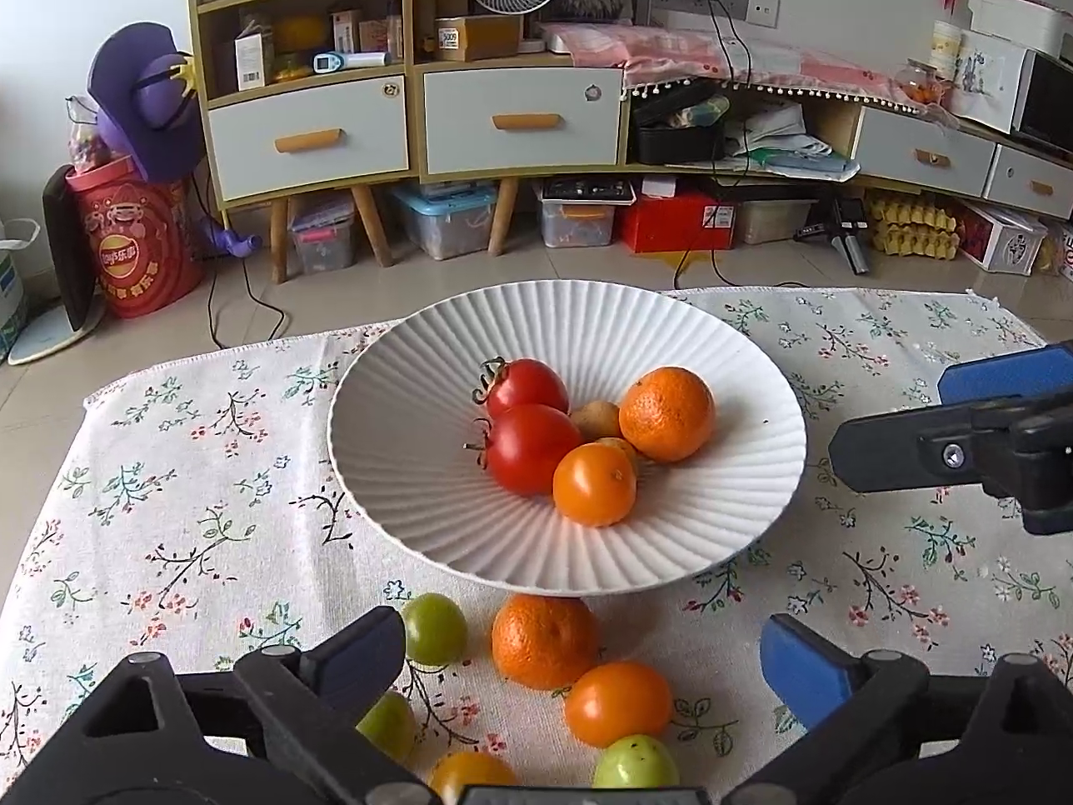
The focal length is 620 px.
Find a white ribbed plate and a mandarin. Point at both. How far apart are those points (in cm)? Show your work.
White ribbed plate: at (401, 438), depth ≈ 26.5 cm
Mandarin: at (544, 641), depth ≈ 19.8 cm
Offset in the image plane ≈ 9.7 cm
Depth offset = 26.5 - 19.8 = 6.7 cm
Total distance = √(offset in the image plane² + depth offset²) = √(9.7² + 6.7²) = 11.8 cm
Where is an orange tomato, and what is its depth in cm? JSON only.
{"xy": [619, 702], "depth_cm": 18.7}
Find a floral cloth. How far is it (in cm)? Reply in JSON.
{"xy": [185, 504], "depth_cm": 26.5}
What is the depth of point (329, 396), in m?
0.318
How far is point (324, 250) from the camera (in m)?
1.083
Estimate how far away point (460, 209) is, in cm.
109.4
